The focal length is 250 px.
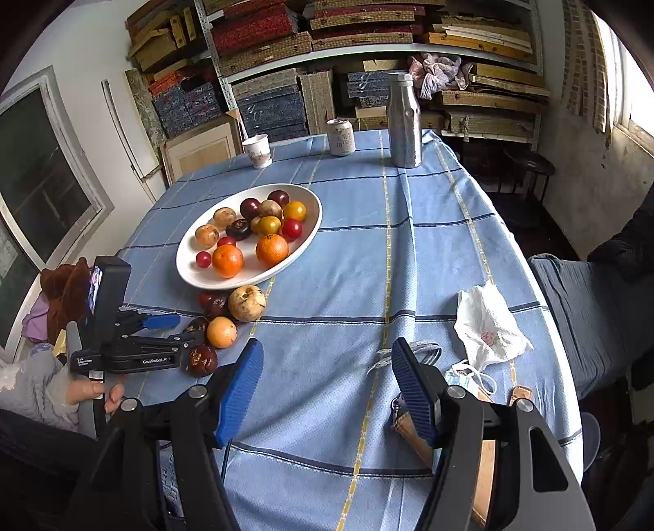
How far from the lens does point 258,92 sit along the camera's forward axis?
113.1 centimetres

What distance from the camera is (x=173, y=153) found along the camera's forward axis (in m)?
1.303

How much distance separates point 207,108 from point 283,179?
4.232ft

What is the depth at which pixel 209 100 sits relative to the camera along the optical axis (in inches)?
46.31

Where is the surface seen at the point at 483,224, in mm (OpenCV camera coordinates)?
(233, -82, 323)

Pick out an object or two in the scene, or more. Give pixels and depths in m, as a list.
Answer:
- paper cup (257, 151): 0.589 m
- can (341, 137): 0.535 m
- white bag (488, 327): 0.227 m
- face mask (470, 378): 0.180 m
- white plate (188, 274): 0.348 m
- orange fruit (220, 332): 0.271 m

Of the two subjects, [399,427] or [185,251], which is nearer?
[399,427]

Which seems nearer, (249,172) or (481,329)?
(481,329)

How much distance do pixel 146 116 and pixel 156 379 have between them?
182.7 cm

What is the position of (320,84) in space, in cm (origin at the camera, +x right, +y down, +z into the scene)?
(-4.9, -108.8, 110.3)

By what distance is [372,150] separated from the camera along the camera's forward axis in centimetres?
57.5

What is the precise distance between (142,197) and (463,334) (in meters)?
1.829

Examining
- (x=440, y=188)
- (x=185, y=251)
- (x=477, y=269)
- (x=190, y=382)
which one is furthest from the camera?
(x=440, y=188)

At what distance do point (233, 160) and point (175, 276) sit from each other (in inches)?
19.77

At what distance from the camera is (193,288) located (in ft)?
1.199

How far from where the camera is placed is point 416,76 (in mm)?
933

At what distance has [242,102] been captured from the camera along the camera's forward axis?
1177 mm

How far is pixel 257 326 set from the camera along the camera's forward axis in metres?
0.298
